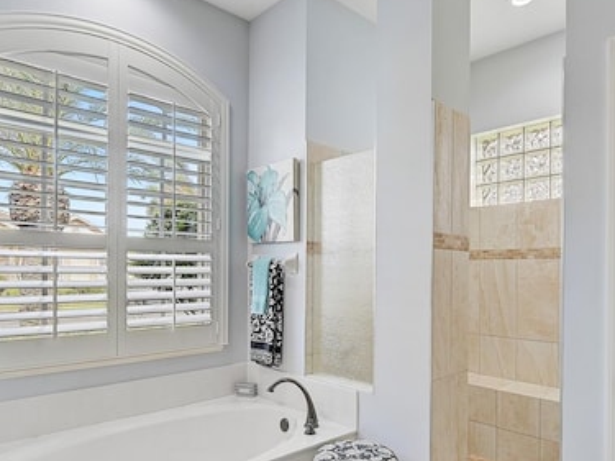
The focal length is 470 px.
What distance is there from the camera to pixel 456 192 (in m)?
2.35

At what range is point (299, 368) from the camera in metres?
2.81

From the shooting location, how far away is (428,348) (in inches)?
84.5

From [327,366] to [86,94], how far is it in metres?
1.99

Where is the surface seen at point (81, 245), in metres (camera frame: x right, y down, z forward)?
(-1.17, 0.09, 2.54)

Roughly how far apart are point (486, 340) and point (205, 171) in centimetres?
245

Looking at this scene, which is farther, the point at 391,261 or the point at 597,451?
the point at 391,261

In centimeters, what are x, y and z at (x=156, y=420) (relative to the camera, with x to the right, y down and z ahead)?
(-84, 108, 262)

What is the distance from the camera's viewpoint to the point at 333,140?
10.1ft

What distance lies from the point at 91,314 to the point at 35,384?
0.42 meters

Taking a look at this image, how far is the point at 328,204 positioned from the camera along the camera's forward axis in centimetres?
283

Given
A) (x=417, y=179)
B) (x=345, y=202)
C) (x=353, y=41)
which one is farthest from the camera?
(x=353, y=41)

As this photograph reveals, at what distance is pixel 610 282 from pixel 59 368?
2.53 metres

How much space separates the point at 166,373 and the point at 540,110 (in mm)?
3229

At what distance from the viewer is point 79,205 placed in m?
2.55

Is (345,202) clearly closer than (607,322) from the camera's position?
No

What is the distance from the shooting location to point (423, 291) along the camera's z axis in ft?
7.17

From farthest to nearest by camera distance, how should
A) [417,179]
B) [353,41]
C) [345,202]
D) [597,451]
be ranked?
[353,41]
[345,202]
[417,179]
[597,451]

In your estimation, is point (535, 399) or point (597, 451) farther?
point (535, 399)

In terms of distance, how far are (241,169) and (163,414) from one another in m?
1.62

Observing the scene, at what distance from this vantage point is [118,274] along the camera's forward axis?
266 centimetres

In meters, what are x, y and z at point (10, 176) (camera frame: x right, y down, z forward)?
(-1.40, -0.24, 2.36)

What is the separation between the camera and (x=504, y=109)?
3765 mm
